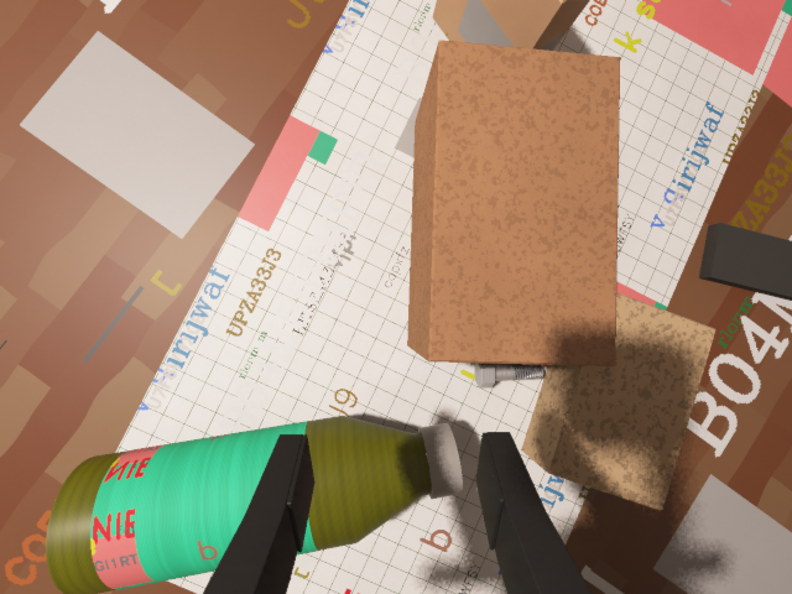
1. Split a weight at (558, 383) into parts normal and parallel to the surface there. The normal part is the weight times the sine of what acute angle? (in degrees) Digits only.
0
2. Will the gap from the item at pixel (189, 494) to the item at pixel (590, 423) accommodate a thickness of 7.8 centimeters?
No
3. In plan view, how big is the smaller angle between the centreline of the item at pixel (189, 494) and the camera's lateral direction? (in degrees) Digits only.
8
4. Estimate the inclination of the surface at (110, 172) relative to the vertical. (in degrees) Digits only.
90
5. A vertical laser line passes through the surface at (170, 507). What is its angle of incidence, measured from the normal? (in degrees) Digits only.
21
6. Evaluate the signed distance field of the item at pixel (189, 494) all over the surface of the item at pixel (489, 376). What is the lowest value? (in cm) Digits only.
2.7
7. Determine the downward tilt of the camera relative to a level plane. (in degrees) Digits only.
85
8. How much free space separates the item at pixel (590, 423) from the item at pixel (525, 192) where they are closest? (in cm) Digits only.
0.8
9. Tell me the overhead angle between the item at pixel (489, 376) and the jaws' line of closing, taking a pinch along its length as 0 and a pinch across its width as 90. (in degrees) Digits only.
1
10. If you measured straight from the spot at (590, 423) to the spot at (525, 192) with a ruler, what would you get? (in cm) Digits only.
10.9
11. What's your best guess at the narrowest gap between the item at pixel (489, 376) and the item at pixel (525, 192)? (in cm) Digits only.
0.5
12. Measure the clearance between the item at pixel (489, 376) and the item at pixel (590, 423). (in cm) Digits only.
0.4
